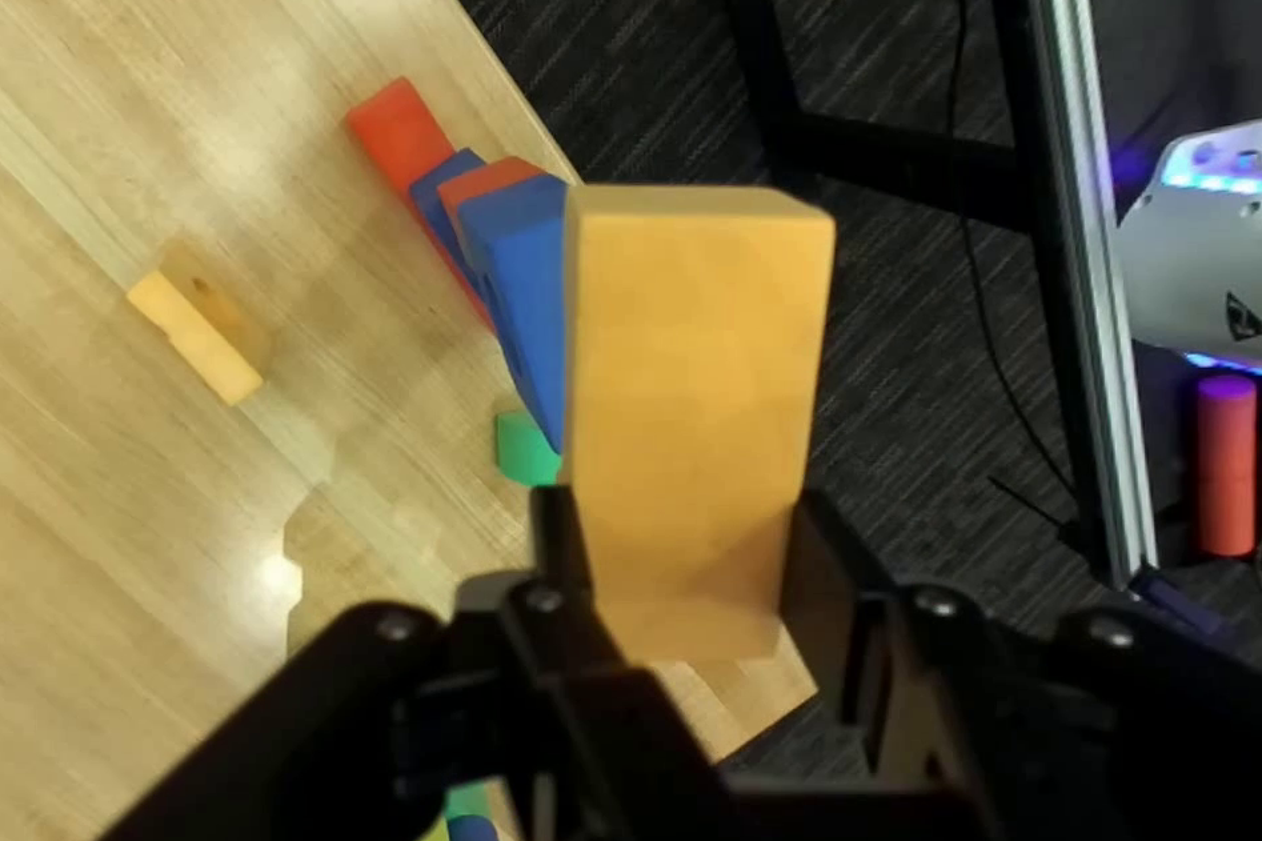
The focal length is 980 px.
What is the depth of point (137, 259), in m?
0.54
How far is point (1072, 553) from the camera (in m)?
1.97
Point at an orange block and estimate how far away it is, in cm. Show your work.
Position in the image: (395, 127)
Opposite edges: (373, 160), (434, 118)
Size in pixels = sqrt((434 - 373)^2 + (160 - 118)^2) = 74 px
Physical size ≈ 3.8 cm
Depth = focal length * physical size / size in pixels = 980 * 3.8 / 74 = 50.3 cm
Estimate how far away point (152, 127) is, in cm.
51.0
